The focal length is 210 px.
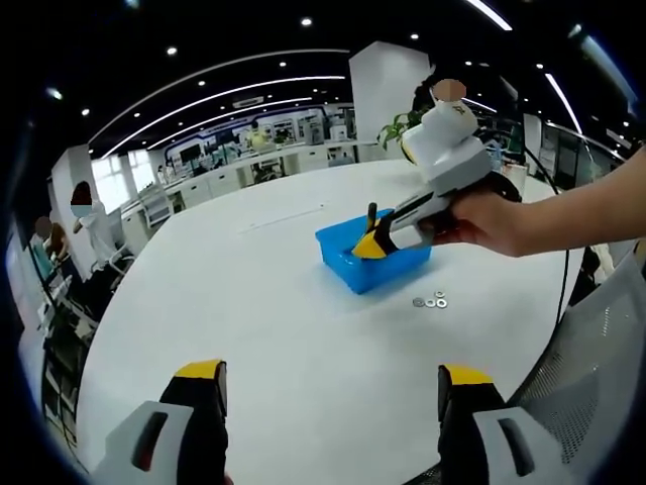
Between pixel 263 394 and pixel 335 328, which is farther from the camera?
pixel 335 328

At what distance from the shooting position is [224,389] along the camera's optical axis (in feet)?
0.279

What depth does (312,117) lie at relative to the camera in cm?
452.1

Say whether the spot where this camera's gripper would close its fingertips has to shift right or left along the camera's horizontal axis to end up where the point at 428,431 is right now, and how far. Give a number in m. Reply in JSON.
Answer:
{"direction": "right", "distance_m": 0.081}

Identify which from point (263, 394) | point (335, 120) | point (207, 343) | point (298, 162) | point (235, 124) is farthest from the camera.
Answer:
point (335, 120)

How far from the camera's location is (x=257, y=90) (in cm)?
373.4

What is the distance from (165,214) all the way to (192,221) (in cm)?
218.0

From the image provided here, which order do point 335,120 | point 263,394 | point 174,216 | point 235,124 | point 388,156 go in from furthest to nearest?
1. point 335,120
2. point 235,124
3. point 388,156
4. point 174,216
5. point 263,394

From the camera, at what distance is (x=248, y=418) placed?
0.159 metres

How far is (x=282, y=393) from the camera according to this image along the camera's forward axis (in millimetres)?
184

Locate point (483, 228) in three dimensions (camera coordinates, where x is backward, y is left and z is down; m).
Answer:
(-0.154, -0.133, -0.028)

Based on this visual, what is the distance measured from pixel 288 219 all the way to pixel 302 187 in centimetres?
30.6

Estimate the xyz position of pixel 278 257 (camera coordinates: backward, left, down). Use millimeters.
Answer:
(-395, 107, -7)

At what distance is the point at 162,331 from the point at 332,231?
34.4 cm

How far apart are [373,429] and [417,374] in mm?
73

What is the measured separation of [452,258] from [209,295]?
43.2cm

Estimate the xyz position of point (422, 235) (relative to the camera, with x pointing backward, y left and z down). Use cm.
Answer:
(-18.3, -8.1, -2.3)

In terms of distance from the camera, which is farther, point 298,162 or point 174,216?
point 298,162

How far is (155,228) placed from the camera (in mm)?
2049

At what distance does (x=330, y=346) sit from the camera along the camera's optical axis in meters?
0.230

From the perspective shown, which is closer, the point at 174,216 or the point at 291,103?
the point at 174,216

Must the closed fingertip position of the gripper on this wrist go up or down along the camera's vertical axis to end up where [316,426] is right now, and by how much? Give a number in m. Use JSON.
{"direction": "down", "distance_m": 0.095}

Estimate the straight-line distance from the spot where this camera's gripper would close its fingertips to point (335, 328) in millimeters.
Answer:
137

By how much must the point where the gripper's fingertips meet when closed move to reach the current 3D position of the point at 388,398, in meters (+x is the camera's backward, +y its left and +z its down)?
(-0.054, -0.048, 0.074)

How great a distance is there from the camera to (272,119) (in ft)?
14.058

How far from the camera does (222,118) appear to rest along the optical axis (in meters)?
3.858

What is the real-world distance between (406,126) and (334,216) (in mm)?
462
